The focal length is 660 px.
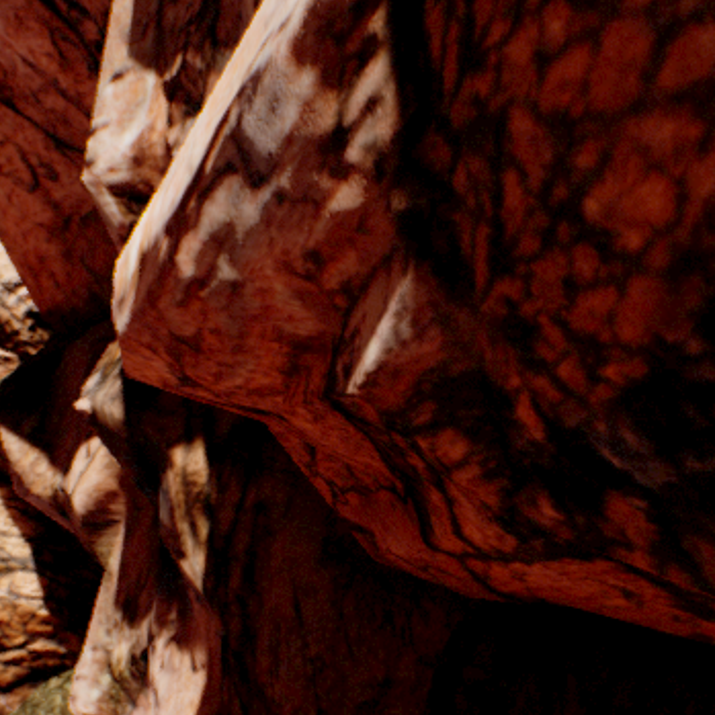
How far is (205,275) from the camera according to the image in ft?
23.1

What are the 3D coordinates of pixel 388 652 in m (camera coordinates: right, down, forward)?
(0.47, 4.63, 9.71)

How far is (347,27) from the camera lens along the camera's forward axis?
5732mm

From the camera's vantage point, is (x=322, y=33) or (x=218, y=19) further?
(x=218, y=19)

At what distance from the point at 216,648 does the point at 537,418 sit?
11101 mm

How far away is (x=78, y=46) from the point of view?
18308 millimetres

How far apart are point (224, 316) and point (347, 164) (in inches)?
91.2

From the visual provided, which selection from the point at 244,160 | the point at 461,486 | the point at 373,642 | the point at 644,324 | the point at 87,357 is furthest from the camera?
the point at 87,357

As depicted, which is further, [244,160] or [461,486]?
[244,160]

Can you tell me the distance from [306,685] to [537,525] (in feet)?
23.5

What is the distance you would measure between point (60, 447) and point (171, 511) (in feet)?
39.8

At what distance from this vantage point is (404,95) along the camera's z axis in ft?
17.7

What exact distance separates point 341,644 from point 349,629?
0.93 feet

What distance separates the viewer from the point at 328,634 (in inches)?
423

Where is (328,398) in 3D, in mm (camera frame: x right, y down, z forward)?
(-271, 450, 6744)

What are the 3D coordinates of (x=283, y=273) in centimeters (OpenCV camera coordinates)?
(-66, -74, 648)

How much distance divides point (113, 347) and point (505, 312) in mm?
15664

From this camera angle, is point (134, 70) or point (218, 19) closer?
point (218, 19)

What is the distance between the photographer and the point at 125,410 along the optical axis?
1608cm

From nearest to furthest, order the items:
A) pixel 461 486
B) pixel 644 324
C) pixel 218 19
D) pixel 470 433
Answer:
pixel 644 324, pixel 470 433, pixel 461 486, pixel 218 19

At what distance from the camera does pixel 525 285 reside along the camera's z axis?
4.66 m

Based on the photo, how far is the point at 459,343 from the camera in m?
5.44

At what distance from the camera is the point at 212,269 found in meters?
6.98
